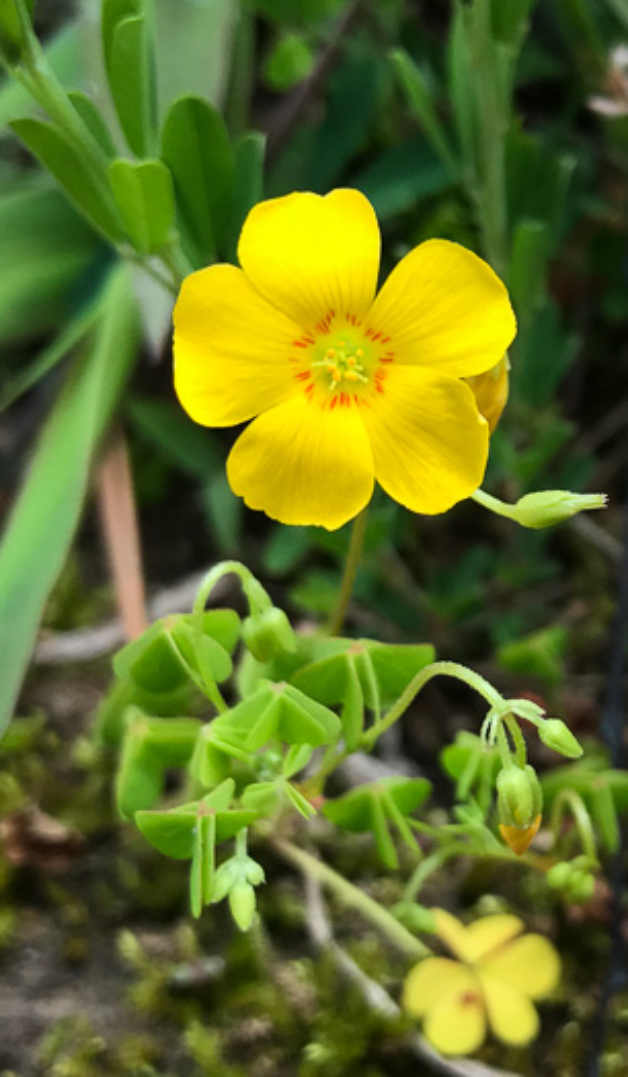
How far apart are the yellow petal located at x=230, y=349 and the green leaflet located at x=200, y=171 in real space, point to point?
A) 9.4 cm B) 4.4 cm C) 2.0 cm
C
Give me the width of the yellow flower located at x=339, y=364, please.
1.9 cm
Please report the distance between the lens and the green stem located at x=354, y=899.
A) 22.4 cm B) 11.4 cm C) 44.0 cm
B
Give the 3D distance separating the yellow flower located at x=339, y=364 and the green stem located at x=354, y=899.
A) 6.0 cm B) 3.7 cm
B
